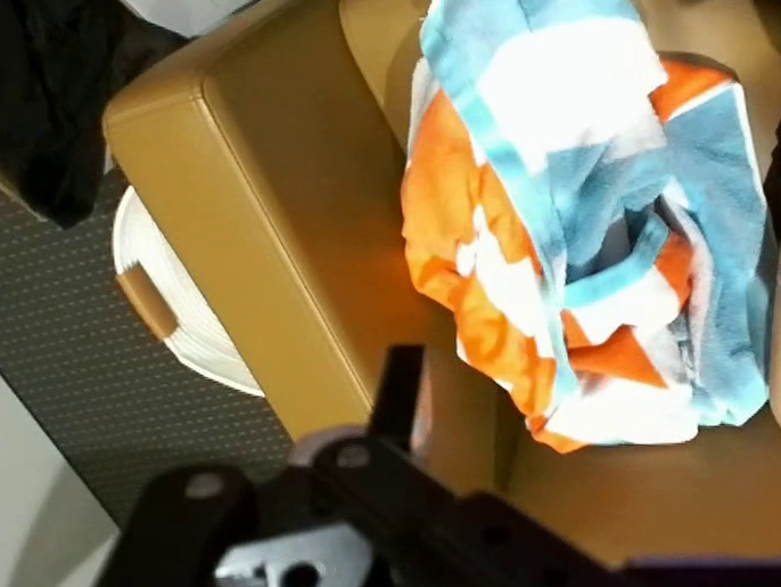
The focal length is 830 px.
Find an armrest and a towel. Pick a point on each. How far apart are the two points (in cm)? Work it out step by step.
Armrest: pixel (248, 133), depth ≈ 62.8 cm
Towel: pixel (586, 234), depth ≈ 72.9 cm
Gap across the image ≈ 27.3 cm
Depth gap = 72.9 − 62.8 = 10.1 cm
Distance = √(gap across the image² + depth gap²) = √(27.3² + 10.1²) = 29.1 cm
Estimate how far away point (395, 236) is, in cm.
82.7
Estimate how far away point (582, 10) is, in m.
0.68
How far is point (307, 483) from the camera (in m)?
0.11
